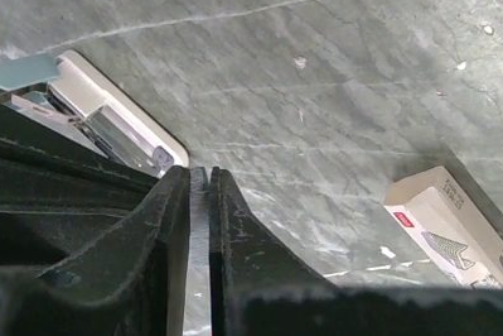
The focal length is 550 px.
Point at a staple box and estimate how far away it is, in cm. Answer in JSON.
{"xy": [430, 206], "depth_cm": 21.9}
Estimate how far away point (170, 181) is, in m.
0.129
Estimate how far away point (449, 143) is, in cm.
22.0
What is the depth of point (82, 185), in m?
0.144
